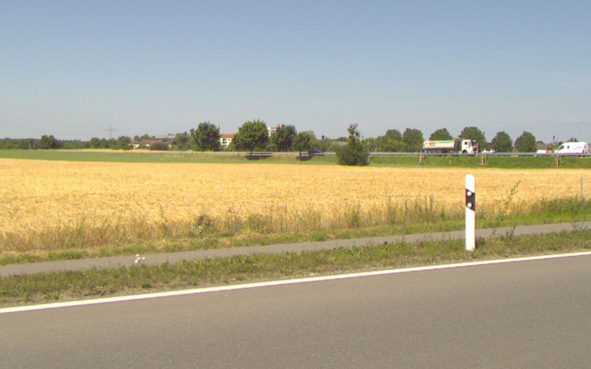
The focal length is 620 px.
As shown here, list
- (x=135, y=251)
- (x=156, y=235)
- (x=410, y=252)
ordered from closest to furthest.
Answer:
(x=410, y=252) < (x=135, y=251) < (x=156, y=235)

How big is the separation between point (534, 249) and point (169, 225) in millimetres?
8390

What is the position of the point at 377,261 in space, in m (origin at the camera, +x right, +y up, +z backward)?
(0.94, -0.87, -7.65)

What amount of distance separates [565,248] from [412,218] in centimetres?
840

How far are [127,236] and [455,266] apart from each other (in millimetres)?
8298

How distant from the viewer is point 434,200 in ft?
61.1

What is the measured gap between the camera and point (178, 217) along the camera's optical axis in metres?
14.9

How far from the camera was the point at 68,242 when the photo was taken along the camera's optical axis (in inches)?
520

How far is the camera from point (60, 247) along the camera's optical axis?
12.1 meters

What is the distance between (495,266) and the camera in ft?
25.0

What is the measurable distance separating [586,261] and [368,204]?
9.45 m

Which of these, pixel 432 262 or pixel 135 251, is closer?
pixel 432 262

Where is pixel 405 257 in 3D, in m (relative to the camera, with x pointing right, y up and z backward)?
(1.32, -0.86, -7.97)

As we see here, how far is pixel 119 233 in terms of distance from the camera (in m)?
13.7

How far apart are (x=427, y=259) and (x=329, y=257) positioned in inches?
46.0

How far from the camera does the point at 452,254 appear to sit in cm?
840

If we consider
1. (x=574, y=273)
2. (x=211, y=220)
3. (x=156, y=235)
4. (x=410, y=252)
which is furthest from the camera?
(x=211, y=220)

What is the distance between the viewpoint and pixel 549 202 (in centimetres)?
2049

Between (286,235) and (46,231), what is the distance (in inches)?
207

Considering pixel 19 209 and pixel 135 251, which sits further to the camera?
pixel 19 209

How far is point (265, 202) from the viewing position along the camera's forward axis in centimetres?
1635

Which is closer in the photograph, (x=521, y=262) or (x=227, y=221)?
(x=521, y=262)

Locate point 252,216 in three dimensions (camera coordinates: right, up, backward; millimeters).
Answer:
(-1125, -761, -15731)
